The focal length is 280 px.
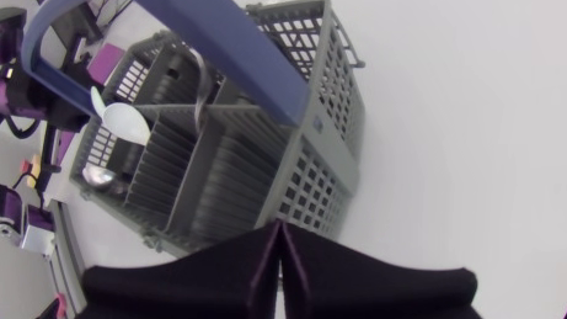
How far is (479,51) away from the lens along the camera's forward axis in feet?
0.658

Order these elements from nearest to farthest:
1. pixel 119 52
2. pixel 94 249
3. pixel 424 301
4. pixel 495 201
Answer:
pixel 424 301
pixel 495 201
pixel 94 249
pixel 119 52

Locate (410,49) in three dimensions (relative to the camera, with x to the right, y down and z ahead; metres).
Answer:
(0.122, -0.105, 0.235)

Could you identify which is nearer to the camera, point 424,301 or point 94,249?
point 424,301

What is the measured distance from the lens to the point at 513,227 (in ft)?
0.479

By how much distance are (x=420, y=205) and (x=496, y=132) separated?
0.088 meters

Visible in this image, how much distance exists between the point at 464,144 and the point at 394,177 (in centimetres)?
6.4

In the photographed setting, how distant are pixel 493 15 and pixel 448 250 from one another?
242mm

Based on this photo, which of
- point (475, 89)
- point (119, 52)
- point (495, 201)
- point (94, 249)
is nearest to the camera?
point (495, 201)

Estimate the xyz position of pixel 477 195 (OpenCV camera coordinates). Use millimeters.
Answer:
(142, 27, 168)

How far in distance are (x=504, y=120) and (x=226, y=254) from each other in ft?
0.747

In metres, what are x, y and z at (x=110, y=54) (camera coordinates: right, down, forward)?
(-0.469, -0.281, 0.613)

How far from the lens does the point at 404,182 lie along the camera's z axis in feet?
0.648

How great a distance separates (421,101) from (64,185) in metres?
0.662

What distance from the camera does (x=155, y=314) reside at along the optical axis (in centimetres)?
3.8

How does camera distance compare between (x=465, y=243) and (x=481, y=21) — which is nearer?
(x=465, y=243)

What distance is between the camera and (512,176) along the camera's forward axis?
0.158m

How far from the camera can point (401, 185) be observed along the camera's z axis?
19.8 cm

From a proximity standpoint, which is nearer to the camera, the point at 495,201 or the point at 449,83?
the point at 495,201

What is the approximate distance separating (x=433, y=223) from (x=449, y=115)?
89 mm

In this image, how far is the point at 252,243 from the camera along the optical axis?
2.99 inches

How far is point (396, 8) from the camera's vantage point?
0.259m

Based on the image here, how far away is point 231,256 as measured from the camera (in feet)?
0.212
